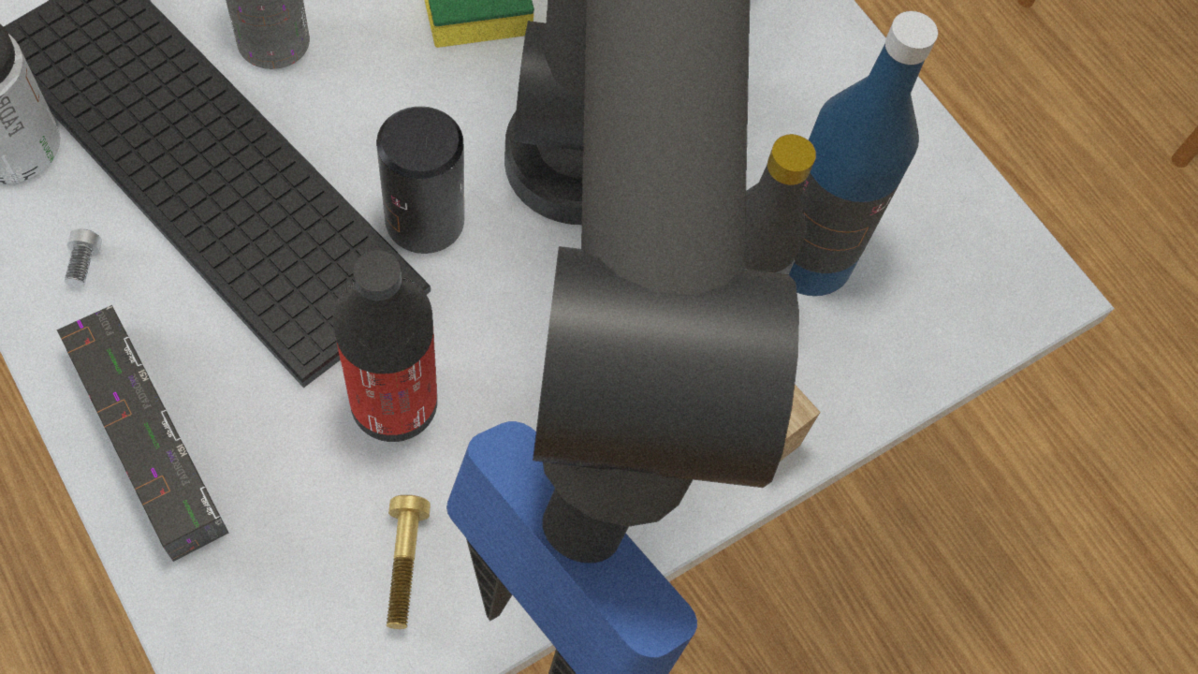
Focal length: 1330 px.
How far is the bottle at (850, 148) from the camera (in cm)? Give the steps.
Real size ≈ 7.3 cm
Edges: (812, 129), (903, 175)
Size in the image = sqrt((903 - 812)^2 + (175 - 129)^2) = 102 px
Distance from the camera = focal length * real size / size in the image = 1330 * 7.3 / 102 = 95.2 cm
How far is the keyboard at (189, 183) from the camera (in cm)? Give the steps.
Real size ≈ 13.2 cm
Edges: (149, 220), (263, 116)
Size in the image = sqrt((263 - 149)^2 + (220 - 116)^2) = 154 px
Distance from the camera = focal length * real size / size in the image = 1330 * 13.2 / 154 = 114.0 cm
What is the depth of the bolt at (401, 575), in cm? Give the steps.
Real size ≈ 9.6 cm
Edges: (396, 628), (411, 495)
Size in the image = sqrt((411 - 396)^2 + (628 - 495)^2) = 134 px
Distance from the camera = focal length * real size / size in the image = 1330 * 9.6 / 134 = 95.3 cm
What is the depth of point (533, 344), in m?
1.078
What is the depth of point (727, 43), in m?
0.574
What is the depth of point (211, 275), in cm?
106.4
